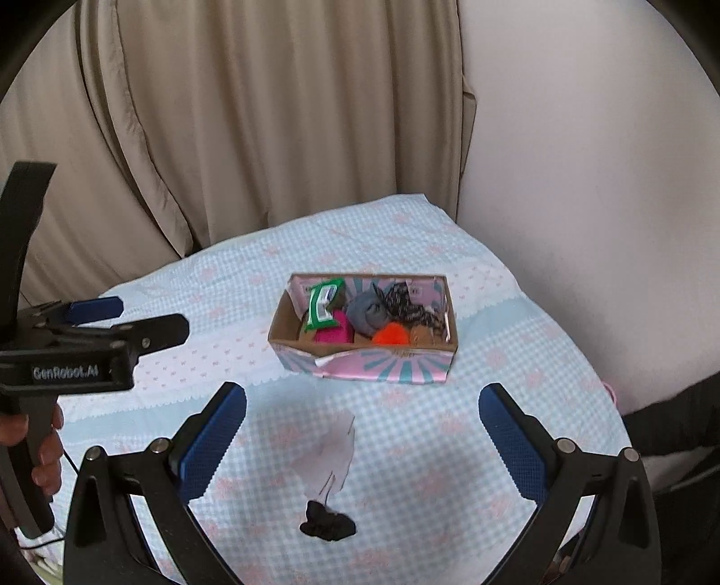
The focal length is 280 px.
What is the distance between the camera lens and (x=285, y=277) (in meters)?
0.68

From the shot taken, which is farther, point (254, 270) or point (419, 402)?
point (254, 270)

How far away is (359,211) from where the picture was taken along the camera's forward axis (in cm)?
80.6

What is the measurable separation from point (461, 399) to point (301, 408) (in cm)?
27.8

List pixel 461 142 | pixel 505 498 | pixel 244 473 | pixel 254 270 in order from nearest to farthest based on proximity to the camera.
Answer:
pixel 505 498, pixel 244 473, pixel 254 270, pixel 461 142

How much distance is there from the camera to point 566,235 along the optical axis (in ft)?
1.83

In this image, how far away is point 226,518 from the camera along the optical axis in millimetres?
319

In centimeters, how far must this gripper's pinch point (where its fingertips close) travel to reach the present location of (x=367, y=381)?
36.9

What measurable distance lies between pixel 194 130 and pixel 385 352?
2.653 ft

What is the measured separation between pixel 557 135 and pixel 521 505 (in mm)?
802

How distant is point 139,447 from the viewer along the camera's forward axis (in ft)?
1.28

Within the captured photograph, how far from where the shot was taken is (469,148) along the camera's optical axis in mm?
803

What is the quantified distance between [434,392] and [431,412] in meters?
0.04

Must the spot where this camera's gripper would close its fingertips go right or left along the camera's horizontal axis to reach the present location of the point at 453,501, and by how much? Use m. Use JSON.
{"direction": "right", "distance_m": 0.143}

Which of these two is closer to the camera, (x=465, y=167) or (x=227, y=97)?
(x=227, y=97)

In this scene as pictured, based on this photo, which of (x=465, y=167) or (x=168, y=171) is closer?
(x=168, y=171)

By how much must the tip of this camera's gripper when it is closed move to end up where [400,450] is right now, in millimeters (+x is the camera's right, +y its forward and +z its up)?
(68, 267, -194)

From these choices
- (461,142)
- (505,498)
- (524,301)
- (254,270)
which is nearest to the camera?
(505,498)

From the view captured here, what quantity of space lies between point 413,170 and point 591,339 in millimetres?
824

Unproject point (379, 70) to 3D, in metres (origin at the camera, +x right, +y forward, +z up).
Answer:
(0.068, 0.634, 0.727)

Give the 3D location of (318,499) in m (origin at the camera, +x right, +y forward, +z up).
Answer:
(-0.060, 0.351, -0.300)

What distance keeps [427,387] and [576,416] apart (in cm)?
31.1

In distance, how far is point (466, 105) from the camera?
0.71m

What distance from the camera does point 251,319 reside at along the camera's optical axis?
0.59 meters

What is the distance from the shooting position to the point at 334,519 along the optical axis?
1.059 feet

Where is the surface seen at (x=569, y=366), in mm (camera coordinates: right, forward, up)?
(441, 446, -129)

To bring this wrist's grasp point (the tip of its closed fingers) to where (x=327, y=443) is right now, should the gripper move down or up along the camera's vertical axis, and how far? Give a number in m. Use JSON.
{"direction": "down", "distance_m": 0.189}
